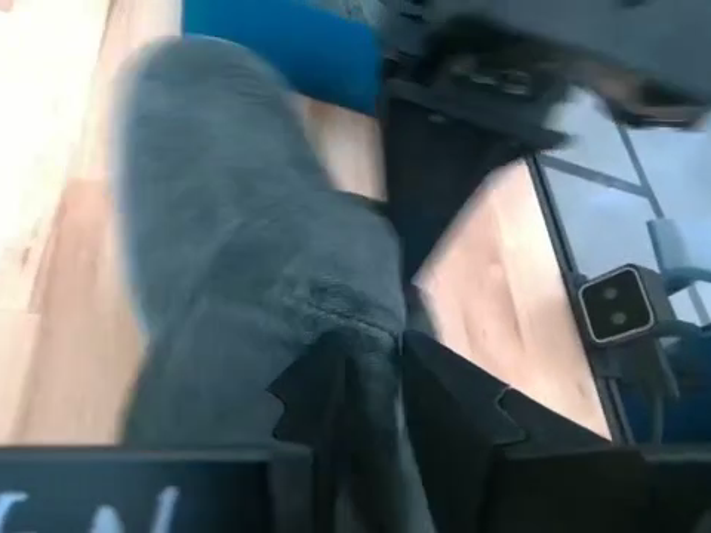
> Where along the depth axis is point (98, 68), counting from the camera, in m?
It's 0.277 meters away.
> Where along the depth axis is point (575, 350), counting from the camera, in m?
It's 0.343 meters away.
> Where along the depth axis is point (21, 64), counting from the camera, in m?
It's 0.255 meters away.
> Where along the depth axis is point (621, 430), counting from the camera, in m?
It's 0.329 meters away.
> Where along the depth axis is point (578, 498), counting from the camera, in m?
It's 0.043 meters away.
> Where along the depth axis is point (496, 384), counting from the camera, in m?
It's 0.077 meters away.
